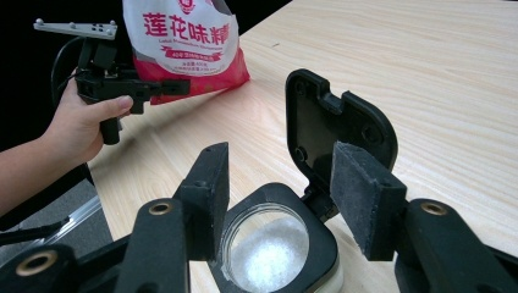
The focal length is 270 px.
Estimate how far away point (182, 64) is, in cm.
34.2
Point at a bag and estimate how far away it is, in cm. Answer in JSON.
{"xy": [182, 31], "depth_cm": 31.2}
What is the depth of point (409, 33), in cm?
38.9
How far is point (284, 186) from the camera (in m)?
0.187
